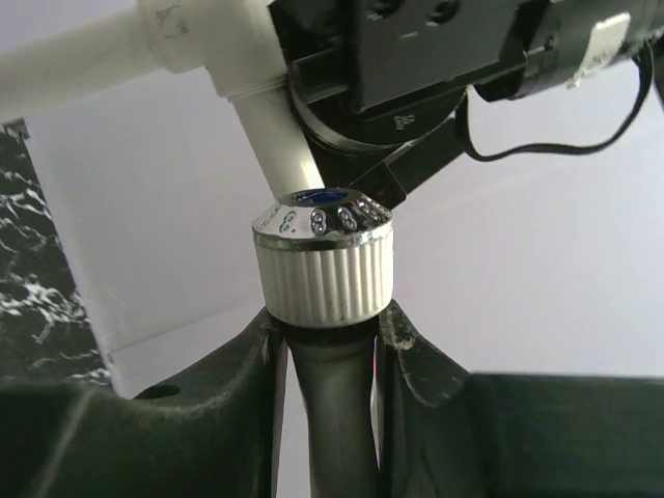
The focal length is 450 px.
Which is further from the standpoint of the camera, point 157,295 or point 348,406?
point 157,295

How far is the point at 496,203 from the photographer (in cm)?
69.5

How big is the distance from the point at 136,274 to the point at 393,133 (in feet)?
2.15

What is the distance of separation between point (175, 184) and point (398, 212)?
0.35 meters

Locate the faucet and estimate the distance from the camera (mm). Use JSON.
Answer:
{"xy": [325, 265], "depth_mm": 99}

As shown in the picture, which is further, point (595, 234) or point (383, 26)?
point (595, 234)

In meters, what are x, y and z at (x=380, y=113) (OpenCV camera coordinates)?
(0.014, -0.039, 0.129)

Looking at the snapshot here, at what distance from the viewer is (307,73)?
0.12 meters

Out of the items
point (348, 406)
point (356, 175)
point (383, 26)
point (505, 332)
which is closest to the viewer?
point (383, 26)

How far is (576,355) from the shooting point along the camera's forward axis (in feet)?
2.22

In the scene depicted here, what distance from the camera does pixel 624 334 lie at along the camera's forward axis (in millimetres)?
674

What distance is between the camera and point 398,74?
103mm

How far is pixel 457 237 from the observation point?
2.278 ft

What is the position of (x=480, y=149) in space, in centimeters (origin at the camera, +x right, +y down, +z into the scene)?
(23.5, -15.6, 69.9)

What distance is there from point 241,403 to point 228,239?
25.74 inches

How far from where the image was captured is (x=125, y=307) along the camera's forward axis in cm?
70.4

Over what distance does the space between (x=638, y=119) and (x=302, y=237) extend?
0.80m

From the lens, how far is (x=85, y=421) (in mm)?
35
